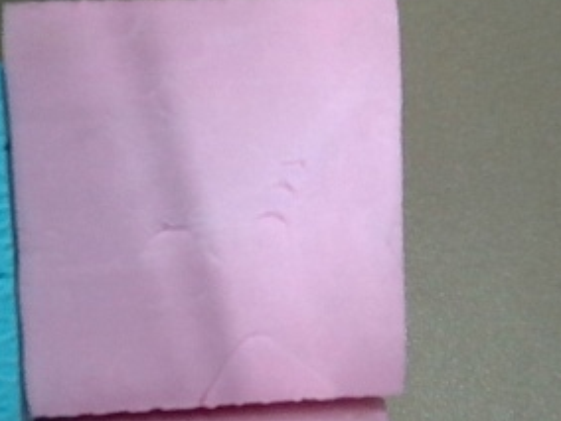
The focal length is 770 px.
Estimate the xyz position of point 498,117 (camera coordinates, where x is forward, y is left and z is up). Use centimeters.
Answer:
(18.0, -5.1, 2.2)

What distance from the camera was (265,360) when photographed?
0.115 m

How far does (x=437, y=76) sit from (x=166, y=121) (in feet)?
0.285

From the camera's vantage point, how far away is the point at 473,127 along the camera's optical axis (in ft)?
0.589

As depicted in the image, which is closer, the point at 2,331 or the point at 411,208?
the point at 2,331

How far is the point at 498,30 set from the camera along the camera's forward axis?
0.585 ft

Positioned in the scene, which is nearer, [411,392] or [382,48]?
[382,48]

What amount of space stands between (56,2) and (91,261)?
38 millimetres

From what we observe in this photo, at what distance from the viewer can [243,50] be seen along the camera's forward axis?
0.367 feet

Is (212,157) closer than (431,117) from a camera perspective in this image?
Yes

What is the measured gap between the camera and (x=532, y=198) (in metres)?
0.182

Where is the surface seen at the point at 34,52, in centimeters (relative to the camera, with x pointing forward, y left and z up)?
(11.1, 3.6, 2.3)

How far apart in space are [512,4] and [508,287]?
0.067 metres

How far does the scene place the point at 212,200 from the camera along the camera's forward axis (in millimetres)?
113

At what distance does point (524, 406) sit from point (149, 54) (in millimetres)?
129

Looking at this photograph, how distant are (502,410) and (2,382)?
0.120 m

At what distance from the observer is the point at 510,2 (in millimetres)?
178

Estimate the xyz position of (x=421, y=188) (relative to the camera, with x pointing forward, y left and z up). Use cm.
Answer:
(18.0, -3.3, 0.5)

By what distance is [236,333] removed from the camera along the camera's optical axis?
11.5cm

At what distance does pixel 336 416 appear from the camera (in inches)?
4.64
